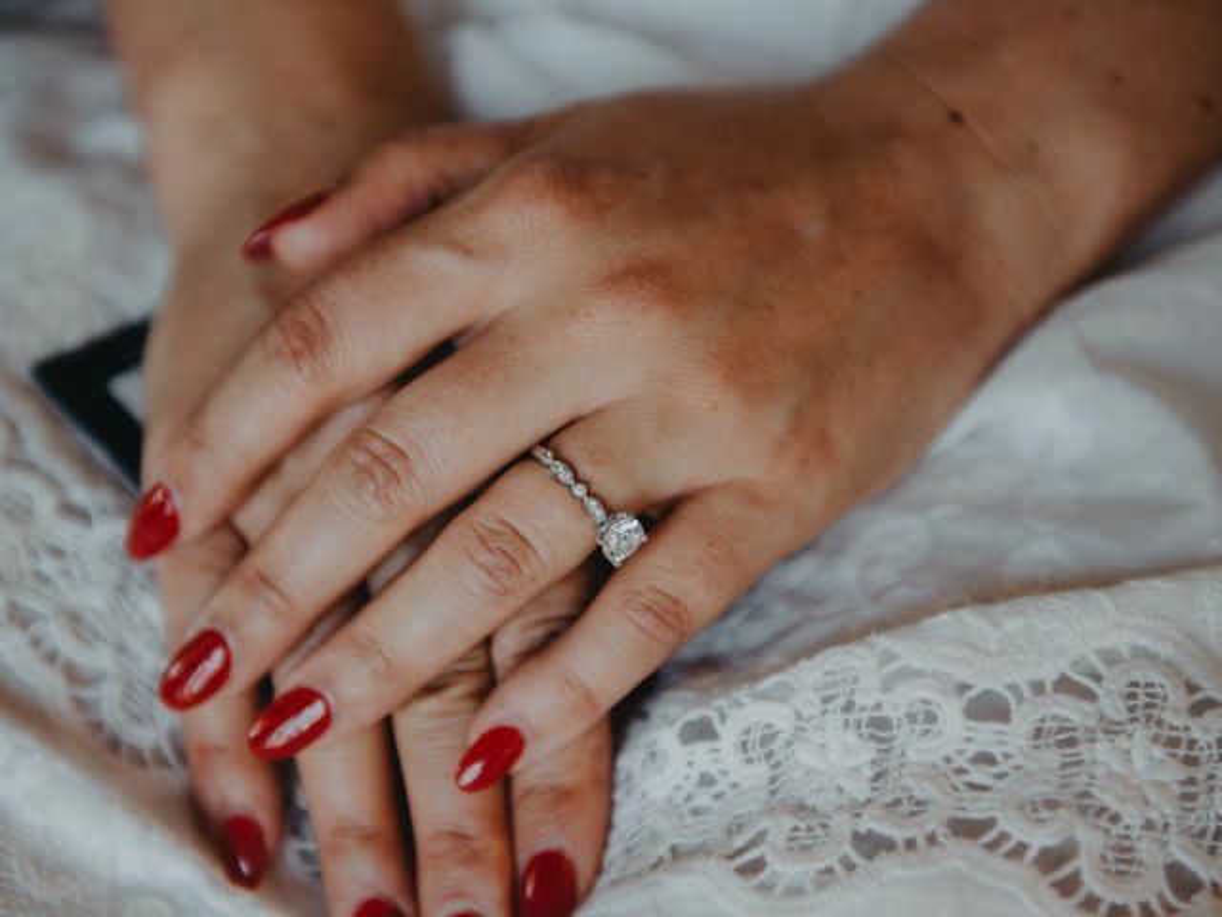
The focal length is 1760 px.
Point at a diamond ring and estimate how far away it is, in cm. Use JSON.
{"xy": [604, 522], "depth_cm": 26.8}
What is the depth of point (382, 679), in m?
0.263
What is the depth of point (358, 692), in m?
0.263
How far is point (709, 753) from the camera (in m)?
0.255
